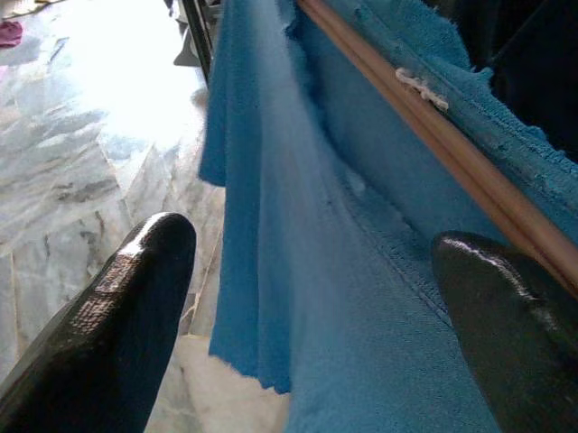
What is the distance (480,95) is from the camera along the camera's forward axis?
0.307ft

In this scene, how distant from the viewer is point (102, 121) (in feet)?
3.99

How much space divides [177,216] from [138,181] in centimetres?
102.9

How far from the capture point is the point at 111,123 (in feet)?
3.95

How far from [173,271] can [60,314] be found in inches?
0.95

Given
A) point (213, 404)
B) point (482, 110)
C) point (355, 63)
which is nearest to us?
point (482, 110)

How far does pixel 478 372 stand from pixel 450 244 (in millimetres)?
30

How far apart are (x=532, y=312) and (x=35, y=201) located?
1.24 meters

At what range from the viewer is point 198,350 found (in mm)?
750

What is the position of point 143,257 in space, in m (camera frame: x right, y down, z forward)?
(-0.030, 0.008, 0.074)

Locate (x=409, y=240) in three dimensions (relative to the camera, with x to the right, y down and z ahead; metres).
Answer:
(0.038, 0.008, 0.118)

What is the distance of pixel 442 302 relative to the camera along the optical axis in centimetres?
10.2

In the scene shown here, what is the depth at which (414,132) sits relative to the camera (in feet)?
0.36

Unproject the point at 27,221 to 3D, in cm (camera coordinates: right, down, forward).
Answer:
(-72.3, 1.3, 98.8)

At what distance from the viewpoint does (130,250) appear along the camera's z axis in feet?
0.25

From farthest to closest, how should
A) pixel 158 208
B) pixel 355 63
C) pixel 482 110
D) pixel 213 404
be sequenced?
pixel 158 208 > pixel 213 404 > pixel 355 63 > pixel 482 110

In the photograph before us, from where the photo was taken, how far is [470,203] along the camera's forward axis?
0.324 ft

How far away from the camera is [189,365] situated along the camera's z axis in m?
0.73

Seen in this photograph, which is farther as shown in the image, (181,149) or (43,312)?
(181,149)

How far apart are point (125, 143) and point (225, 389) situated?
0.81 metres

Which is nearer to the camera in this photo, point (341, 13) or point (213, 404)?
point (341, 13)

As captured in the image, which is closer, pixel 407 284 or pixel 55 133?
pixel 407 284

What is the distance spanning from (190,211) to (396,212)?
89.0 centimetres
